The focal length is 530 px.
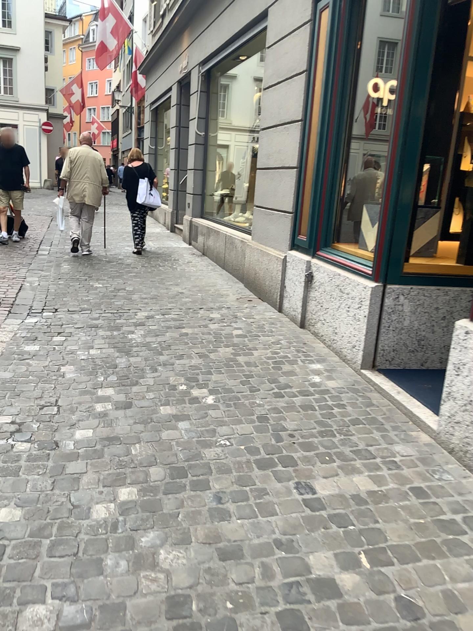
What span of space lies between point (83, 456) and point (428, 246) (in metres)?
3.04

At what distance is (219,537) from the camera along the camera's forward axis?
6.33 ft

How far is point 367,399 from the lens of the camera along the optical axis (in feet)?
10.4

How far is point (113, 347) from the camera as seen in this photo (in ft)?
12.6

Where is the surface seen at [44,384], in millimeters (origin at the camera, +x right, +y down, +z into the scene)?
(-1141, 453, 3139)

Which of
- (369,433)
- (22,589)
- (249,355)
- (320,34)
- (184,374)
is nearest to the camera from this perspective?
(22,589)

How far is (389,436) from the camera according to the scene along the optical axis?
2740mm

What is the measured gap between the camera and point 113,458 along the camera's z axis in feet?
7.86

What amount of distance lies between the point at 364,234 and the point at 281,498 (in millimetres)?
2738

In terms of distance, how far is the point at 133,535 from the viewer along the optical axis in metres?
1.91

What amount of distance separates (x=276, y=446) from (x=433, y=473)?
739 millimetres

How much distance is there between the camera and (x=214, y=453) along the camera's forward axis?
2.49 meters

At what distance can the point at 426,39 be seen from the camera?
314 cm

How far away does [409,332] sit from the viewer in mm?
3531

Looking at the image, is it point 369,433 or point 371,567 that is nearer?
point 371,567

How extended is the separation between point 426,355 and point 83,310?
291 cm

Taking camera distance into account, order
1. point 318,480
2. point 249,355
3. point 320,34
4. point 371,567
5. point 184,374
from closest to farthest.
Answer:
1. point 371,567
2. point 318,480
3. point 184,374
4. point 249,355
5. point 320,34

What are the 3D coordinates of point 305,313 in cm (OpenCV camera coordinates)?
(60, 4, 450)

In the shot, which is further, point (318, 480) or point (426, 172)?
point (426, 172)

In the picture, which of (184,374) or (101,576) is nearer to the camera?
(101,576)

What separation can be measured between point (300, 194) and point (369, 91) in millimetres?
959

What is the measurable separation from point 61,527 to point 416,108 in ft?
9.59

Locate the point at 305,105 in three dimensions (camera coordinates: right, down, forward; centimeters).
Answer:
(57, -165, 429)
